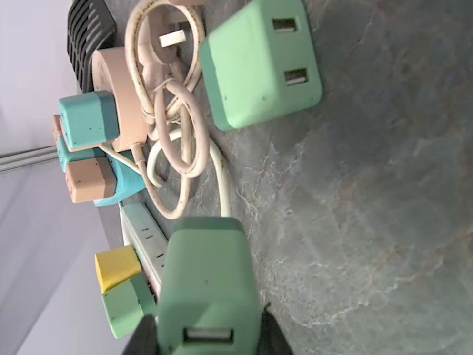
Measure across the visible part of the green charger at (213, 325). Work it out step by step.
Real size ≈ 2.4 cm
Edge pixels: (156, 321), (259, 329)
Size in pixels = √((259 − 156)² + (329 − 321)²) = 103 px
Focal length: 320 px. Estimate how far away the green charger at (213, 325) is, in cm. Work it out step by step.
Depth = focal length × real size / size in pixels = 320 × 2.4 / 103 = 7.5 cm
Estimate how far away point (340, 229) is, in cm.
13.2
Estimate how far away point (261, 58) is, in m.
0.114
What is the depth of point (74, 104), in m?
0.270
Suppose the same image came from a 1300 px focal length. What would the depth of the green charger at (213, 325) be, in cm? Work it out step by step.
Depth = focal length × real size / size in pixels = 1300 × 2.4 / 103 = 30.3 cm
